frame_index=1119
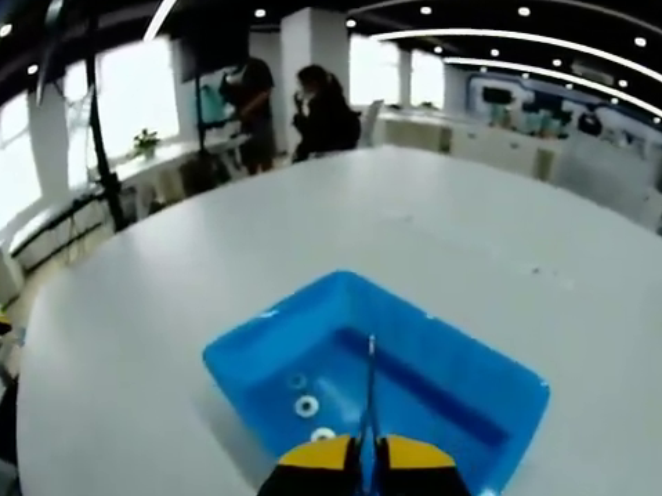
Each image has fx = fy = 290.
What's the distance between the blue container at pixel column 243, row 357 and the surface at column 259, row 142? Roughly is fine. About 249 cm
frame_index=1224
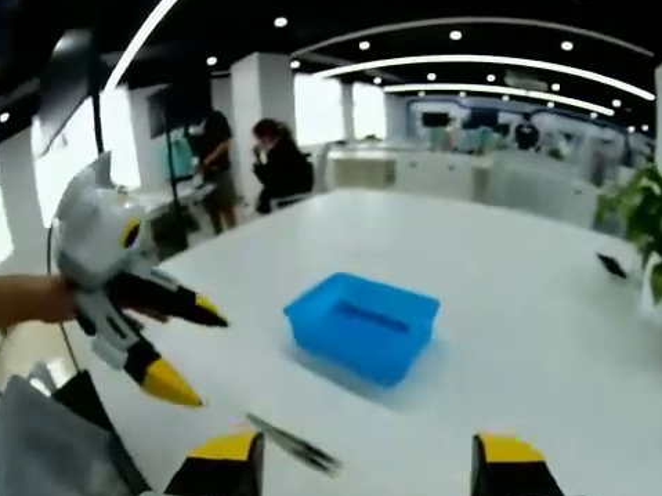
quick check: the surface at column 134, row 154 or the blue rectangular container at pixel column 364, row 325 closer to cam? The blue rectangular container at pixel column 364, row 325
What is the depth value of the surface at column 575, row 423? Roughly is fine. About 19 cm
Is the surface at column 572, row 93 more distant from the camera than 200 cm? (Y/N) Y
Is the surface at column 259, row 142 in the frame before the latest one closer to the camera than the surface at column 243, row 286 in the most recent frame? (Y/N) N
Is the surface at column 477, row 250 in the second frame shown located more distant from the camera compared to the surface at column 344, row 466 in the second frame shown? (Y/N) Y
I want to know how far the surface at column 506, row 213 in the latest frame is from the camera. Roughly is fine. About 86 cm
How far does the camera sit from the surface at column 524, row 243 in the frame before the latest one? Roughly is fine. About 35 cm
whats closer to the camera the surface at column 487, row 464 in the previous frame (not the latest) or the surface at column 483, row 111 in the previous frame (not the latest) The surface at column 487, row 464 in the previous frame (not the latest)
